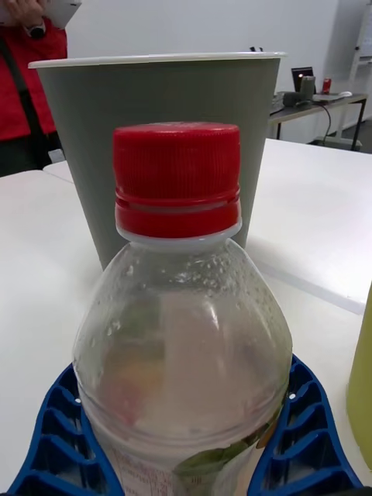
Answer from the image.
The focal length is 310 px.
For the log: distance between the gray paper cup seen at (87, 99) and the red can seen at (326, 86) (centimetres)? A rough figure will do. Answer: ~304 cm
